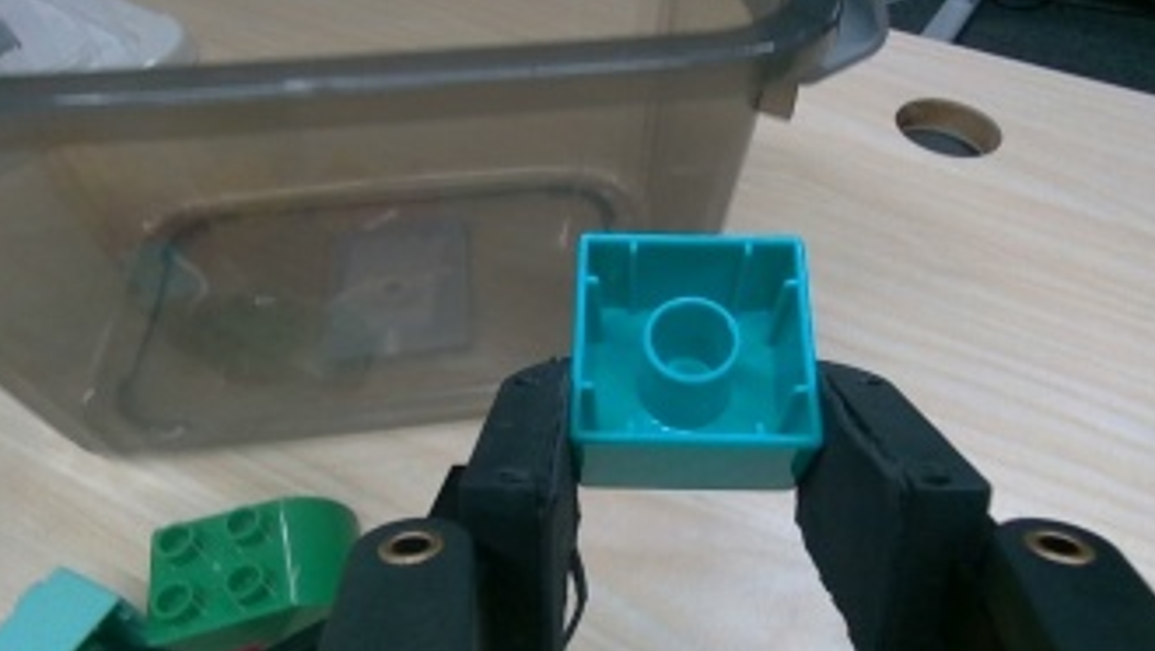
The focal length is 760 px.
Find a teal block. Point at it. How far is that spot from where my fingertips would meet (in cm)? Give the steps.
Where the fingertips would meet: at (685, 414), depth ≈ 11.2 cm
Teal block: at (694, 414), depth ≈ 9.5 cm
Ahead = object depth - fingertip depth = 9.5 - 11.2 = -1.7 cm
Right of the fingertips ≈ 0.0 cm
Down from the fingertips ≈ -0.1 cm
Total distance = √(ahead² + right² + down²) = √((-1.7)² + 0.0² + (-0.1)²) = 1.7 cm
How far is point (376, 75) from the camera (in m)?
0.13
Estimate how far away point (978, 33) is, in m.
1.76
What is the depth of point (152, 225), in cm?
15.7
